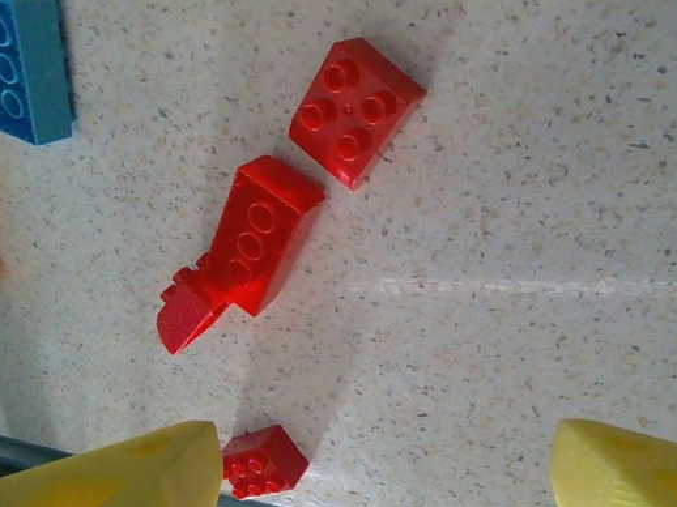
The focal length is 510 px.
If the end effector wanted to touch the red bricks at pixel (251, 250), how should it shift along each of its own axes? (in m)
It's 0.054 m to the left, 0.021 m down and 0.124 m forward in the gripper's frame.
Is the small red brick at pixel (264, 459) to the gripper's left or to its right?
I'm going with left.
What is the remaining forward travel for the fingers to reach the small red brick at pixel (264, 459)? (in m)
Something like 0.135 m.
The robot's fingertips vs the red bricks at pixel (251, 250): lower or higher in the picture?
The robot's fingertips are lower in the picture.
